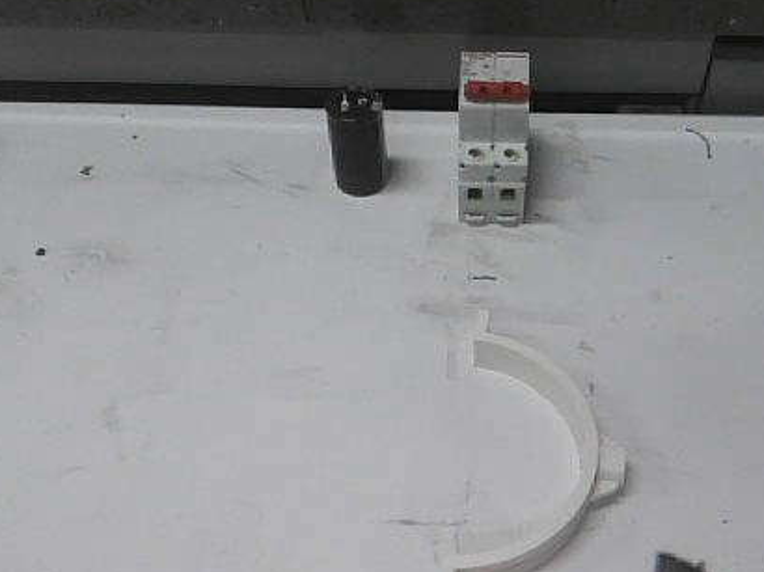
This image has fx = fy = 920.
On a slide of this picture viewed from its printed side, which way from the black cylinder @ column 354, row 110 is the breaker, right or left? Return JSON. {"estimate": "right"}
In a pixel editor, which arrow, left or right, would you hold to drag a marker placed on the breaker over to the black cylinder @ column 354, row 110? Return JSON. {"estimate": "left"}
